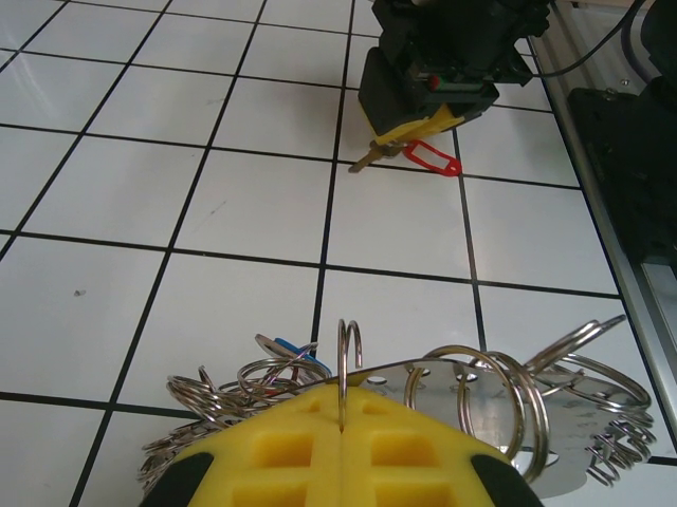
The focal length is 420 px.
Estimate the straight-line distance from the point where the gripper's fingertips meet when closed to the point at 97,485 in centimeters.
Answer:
16.7

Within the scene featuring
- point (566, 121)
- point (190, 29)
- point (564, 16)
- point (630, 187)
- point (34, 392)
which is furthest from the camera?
point (564, 16)

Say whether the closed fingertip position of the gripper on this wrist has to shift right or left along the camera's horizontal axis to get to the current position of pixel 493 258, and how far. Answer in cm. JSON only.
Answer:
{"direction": "right", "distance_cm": 10.7}

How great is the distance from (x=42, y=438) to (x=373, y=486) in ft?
0.706

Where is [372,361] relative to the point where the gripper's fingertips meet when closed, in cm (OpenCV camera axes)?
(1.9, 2.6, 14.4)

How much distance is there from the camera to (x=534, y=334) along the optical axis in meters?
0.256

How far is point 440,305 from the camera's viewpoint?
262 mm

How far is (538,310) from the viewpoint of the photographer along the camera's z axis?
0.266m

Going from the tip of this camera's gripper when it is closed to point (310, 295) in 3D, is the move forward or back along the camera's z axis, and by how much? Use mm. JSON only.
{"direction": "forward", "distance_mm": 165}

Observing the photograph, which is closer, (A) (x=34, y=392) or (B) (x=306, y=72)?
(A) (x=34, y=392)

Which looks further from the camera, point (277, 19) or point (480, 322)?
point (277, 19)

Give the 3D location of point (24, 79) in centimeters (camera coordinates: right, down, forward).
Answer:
(-27.0, -15.3, 35.9)

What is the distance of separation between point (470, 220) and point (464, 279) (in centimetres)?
5.3

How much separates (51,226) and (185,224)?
0.087m

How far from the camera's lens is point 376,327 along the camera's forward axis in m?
0.250

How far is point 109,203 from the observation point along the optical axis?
28.9 cm

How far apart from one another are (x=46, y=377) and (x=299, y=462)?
208 millimetres

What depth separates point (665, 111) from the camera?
0.295 metres

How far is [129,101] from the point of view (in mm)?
353

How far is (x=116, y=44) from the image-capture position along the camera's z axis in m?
0.400

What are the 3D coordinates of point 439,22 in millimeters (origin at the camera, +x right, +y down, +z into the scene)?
(61, -137, 244)

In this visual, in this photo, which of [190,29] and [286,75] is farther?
[190,29]

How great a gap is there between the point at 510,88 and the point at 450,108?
0.162m

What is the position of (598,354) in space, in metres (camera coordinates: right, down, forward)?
(0.158, 0.060, 0.251)

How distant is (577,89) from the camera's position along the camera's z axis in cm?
40.2

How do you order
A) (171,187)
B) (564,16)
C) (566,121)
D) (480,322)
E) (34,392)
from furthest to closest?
1. (564,16)
2. (566,121)
3. (171,187)
4. (480,322)
5. (34,392)

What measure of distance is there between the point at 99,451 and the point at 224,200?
0.558 ft
